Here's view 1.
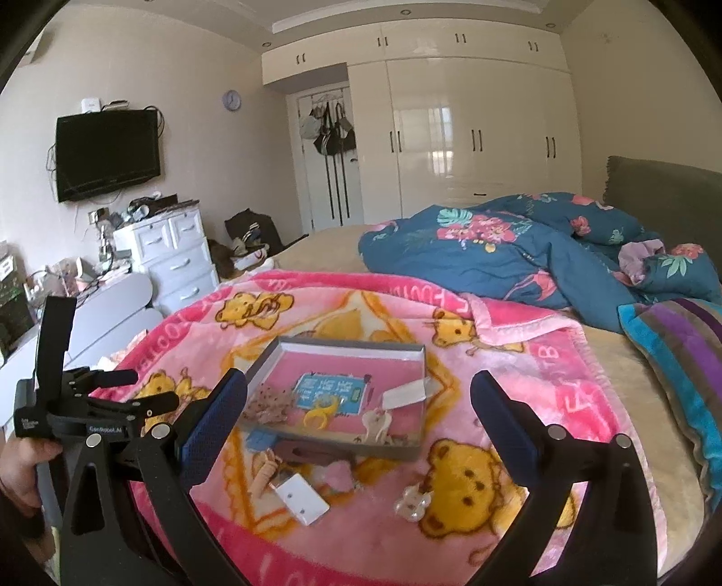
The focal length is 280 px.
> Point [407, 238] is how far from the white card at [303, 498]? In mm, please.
~715 mm.
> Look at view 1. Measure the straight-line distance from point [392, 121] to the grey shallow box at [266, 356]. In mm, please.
~2626 mm.
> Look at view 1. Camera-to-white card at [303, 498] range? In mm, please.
~262 mm.
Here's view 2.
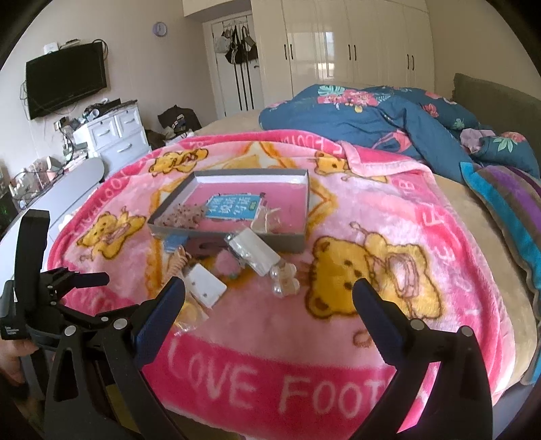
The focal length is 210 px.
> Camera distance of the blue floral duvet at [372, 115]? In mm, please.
~548 mm.
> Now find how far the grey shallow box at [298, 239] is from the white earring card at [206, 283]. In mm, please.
~149 mm.
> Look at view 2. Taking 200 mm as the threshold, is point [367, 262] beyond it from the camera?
Yes.
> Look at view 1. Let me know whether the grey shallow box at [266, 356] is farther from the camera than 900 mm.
No.
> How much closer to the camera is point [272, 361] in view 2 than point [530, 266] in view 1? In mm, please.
427 mm.
